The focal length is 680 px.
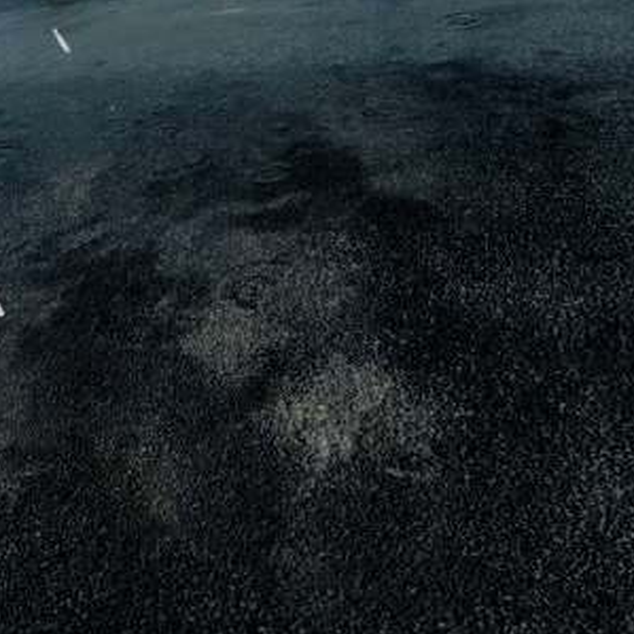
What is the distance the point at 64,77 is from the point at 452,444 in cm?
378

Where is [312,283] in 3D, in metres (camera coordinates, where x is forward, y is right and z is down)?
(2.10, -0.02, -0.09)

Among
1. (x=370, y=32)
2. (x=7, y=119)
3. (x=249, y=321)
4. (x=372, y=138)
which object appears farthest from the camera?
(x=370, y=32)

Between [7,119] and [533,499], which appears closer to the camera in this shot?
[533,499]

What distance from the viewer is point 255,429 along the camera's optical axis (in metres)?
1.61

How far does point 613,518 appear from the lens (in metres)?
1.36

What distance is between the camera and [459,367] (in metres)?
1.74

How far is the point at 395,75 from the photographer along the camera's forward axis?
3444mm

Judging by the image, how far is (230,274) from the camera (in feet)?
7.17

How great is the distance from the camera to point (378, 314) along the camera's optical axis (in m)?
1.94

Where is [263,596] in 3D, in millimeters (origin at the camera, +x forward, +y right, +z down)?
(1249, -101, 535)

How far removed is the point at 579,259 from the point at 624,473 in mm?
778

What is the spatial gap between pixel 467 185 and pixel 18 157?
2.15m

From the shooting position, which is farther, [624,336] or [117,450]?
[624,336]

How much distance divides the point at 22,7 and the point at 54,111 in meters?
3.42

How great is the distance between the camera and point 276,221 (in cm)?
243

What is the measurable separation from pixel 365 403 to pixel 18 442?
0.89m

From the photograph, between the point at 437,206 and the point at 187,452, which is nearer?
the point at 187,452

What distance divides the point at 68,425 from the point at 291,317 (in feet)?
2.28

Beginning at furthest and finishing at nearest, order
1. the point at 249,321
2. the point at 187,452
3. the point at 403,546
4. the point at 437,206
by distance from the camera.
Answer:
1. the point at 437,206
2. the point at 249,321
3. the point at 187,452
4. the point at 403,546

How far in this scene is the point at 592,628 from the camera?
3.89 ft

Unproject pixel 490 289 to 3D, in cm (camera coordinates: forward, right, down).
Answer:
(199, 46, -6)

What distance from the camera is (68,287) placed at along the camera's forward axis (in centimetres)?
222
